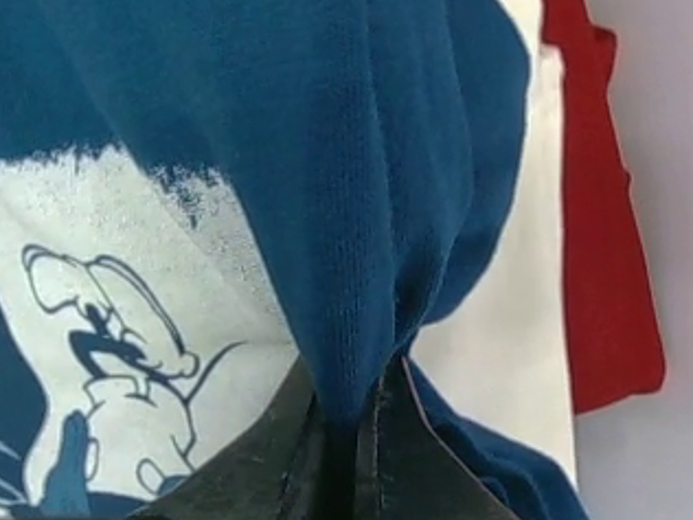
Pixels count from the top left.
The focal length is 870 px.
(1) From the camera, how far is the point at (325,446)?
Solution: I'd estimate 0.100 m.
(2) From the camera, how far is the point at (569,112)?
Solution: I'd estimate 0.401 m.
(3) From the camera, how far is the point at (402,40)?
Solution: I'd estimate 0.130 m.
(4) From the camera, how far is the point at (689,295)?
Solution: I'd estimate 0.403 m.
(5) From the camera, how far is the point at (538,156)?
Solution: I'd estimate 0.373 m.
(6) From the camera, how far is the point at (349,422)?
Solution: I'd estimate 0.108 m.
